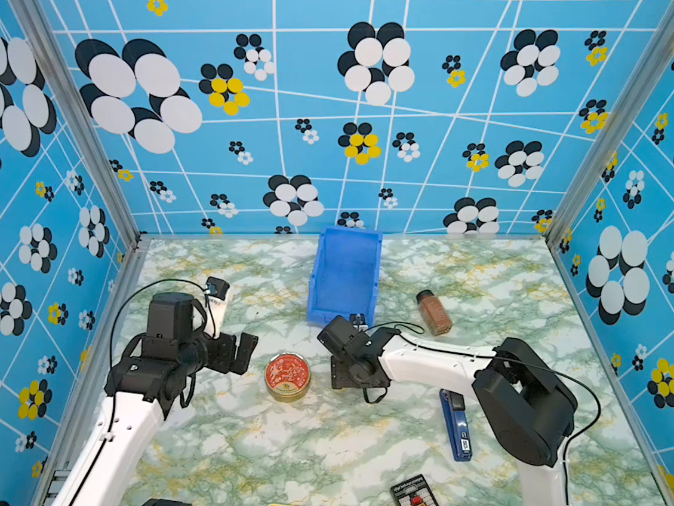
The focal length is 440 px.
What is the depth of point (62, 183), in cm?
95.1
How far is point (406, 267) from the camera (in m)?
1.159
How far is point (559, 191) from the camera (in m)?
1.154
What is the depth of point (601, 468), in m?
0.838
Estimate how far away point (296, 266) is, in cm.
116.4
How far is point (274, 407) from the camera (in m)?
0.917
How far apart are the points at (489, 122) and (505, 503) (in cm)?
79.2
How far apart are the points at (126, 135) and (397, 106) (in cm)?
62.9
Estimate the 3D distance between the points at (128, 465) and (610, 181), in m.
1.137
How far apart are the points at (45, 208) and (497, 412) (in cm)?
89.8
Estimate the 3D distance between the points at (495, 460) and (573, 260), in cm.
61.8
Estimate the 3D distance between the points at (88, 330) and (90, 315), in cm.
3.5
